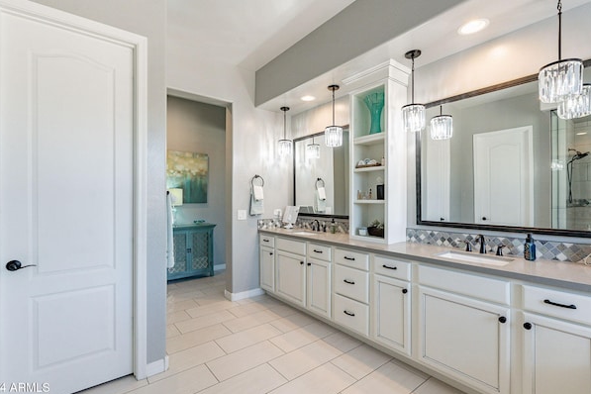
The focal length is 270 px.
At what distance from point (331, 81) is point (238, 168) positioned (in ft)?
5.22

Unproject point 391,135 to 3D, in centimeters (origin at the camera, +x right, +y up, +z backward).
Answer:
(90, 58, -258)

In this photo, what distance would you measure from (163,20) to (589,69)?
3003 millimetres

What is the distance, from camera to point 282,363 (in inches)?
88.3

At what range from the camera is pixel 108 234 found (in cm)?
198

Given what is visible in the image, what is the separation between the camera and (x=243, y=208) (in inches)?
145

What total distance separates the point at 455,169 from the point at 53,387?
3389 mm

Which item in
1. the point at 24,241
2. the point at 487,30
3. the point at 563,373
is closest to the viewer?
the point at 563,373

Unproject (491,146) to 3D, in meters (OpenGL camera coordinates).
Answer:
(1.58, 0.41, -2.22)

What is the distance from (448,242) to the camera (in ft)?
7.87

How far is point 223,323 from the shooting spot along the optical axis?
9.76ft

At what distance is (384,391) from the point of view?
1918mm

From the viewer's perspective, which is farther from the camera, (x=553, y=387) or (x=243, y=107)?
(x=243, y=107)

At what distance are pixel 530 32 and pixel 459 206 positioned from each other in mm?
1365

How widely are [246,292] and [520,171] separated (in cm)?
322

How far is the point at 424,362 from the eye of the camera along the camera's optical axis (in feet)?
6.65

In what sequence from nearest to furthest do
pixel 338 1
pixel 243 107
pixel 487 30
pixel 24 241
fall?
pixel 24 241 < pixel 487 30 < pixel 338 1 < pixel 243 107

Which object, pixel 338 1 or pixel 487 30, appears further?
pixel 338 1

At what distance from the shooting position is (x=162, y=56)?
2157 mm

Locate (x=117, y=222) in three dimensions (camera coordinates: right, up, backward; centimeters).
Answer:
(-131, -19, -201)

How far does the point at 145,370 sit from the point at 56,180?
4.89 ft

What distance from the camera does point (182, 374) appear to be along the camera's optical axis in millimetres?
2097

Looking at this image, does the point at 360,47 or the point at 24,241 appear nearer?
the point at 24,241
